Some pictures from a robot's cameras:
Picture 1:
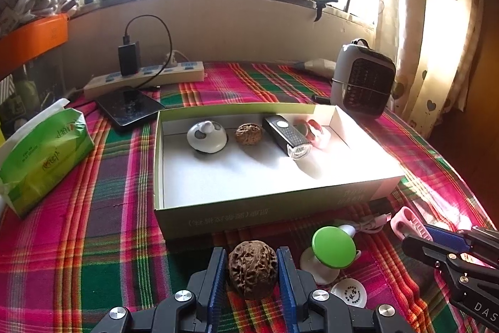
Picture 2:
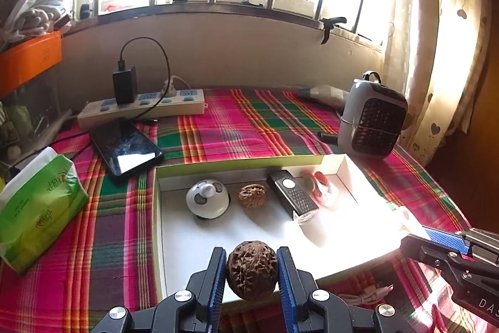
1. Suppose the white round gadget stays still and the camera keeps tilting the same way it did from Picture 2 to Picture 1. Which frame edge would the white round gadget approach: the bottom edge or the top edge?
the top edge
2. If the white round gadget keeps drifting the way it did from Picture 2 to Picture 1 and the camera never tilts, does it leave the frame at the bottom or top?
top
